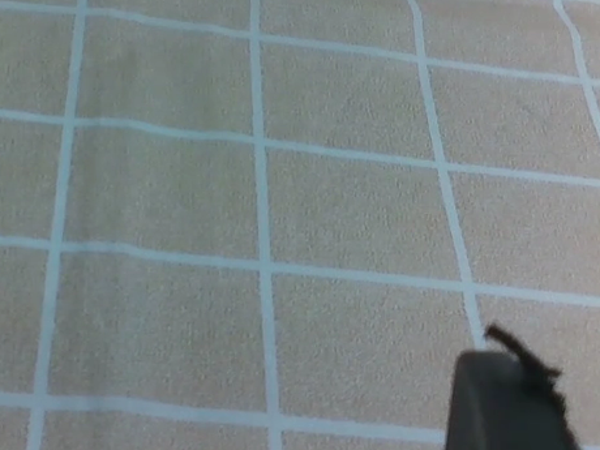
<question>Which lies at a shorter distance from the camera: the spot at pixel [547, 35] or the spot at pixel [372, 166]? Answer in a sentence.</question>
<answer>Checking the spot at pixel [547, 35] against the spot at pixel [372, 166], the one with less depth is the spot at pixel [372, 166].</answer>
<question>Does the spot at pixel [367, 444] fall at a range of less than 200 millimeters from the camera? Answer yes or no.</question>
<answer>no</answer>
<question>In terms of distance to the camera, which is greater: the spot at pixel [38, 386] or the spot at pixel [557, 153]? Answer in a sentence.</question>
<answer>Of the two, the spot at pixel [38, 386] and the spot at pixel [557, 153], the farther is the spot at pixel [557, 153].</answer>
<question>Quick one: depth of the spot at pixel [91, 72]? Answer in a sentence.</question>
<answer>The picture puts the spot at pixel [91, 72] at a depth of 294 millimeters.</answer>
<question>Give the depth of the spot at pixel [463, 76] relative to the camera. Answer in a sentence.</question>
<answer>In this image, the depth of the spot at pixel [463, 76] is roughly 332 millimeters.</answer>
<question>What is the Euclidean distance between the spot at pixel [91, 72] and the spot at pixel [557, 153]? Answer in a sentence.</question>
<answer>The distance of the spot at pixel [91, 72] from the spot at pixel [557, 153] is about 125 millimeters.</answer>
